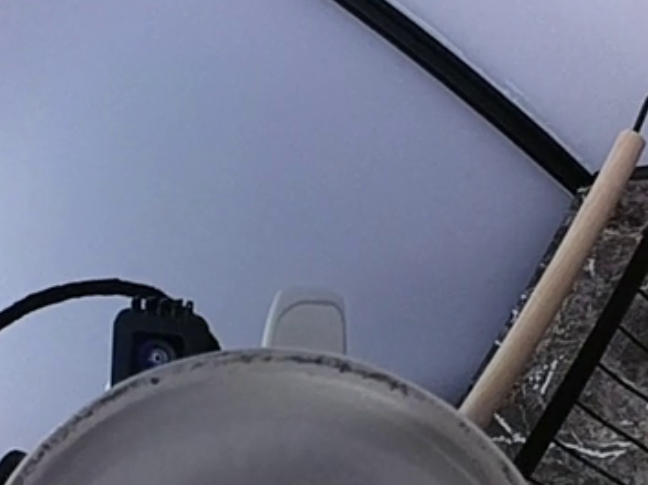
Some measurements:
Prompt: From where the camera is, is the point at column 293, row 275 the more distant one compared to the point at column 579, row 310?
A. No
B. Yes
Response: B

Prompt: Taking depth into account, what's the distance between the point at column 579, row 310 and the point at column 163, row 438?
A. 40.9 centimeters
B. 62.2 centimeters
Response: B

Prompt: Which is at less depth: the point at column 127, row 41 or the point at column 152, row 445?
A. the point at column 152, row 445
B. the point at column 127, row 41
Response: A

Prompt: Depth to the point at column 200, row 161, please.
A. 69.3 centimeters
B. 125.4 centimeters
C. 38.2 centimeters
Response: A

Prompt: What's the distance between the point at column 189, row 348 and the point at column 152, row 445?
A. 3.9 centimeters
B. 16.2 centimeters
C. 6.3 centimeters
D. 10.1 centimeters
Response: B

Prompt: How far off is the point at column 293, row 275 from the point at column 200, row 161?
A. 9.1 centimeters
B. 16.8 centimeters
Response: B

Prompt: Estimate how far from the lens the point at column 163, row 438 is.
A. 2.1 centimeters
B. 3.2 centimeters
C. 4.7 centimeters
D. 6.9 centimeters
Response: D

